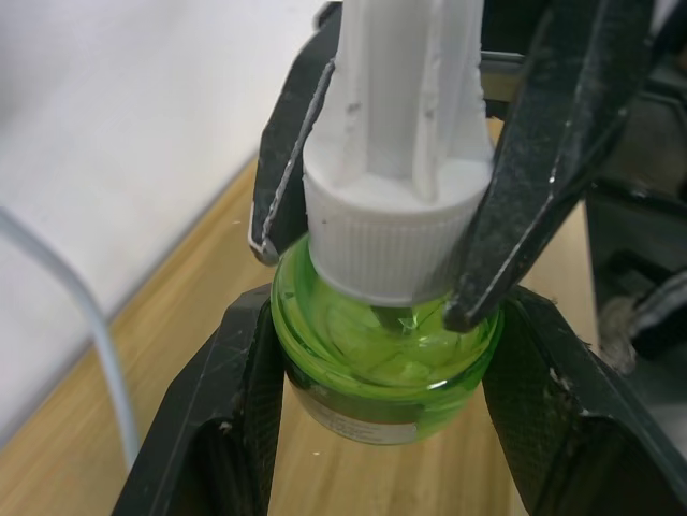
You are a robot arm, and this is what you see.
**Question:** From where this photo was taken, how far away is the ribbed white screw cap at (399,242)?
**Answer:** About 53 mm

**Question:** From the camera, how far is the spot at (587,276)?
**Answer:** About 319 mm

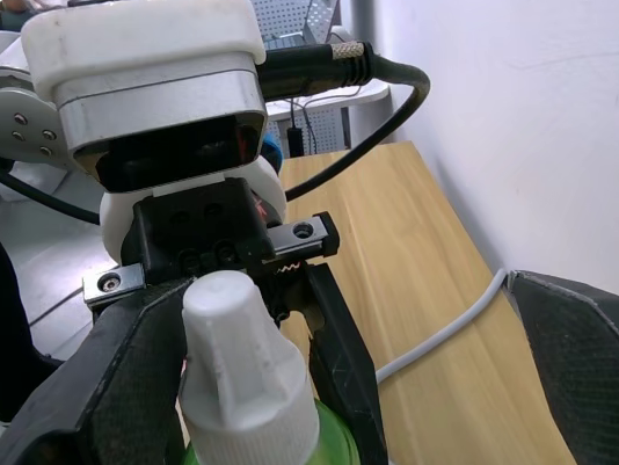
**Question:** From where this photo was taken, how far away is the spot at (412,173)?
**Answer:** About 523 mm

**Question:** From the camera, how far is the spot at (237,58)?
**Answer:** About 96 mm

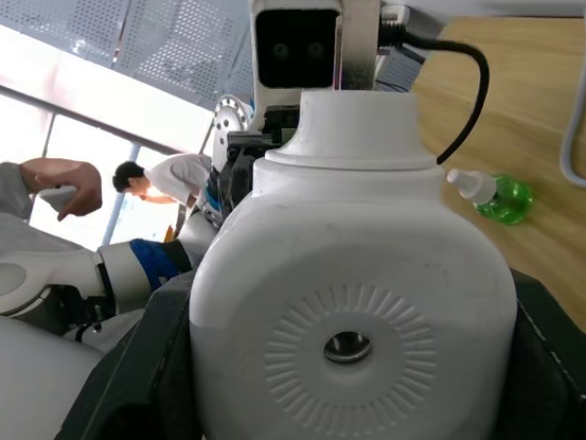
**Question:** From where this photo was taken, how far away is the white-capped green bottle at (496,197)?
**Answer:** About 368 mm

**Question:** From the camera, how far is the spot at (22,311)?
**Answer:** About 294 mm

